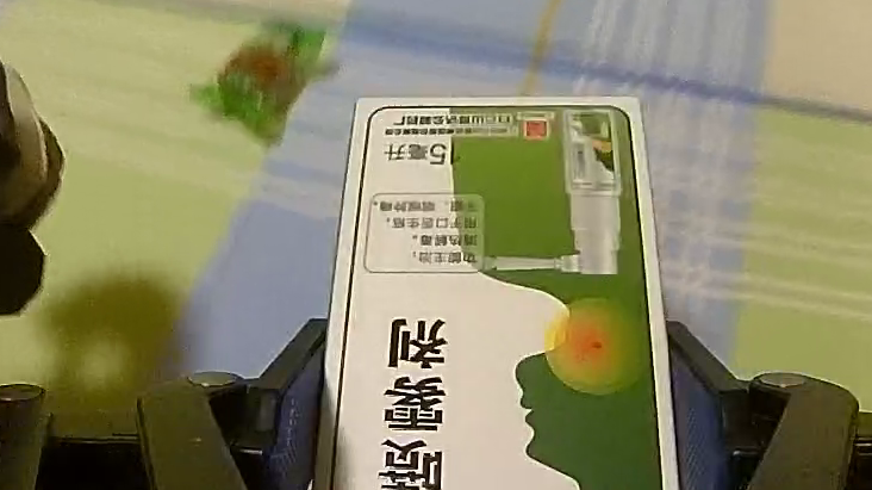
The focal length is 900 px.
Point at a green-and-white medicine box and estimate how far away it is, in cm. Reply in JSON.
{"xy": [509, 328], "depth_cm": 12.6}
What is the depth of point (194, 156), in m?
0.268
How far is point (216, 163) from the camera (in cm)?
26.6
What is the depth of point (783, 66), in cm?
28.6
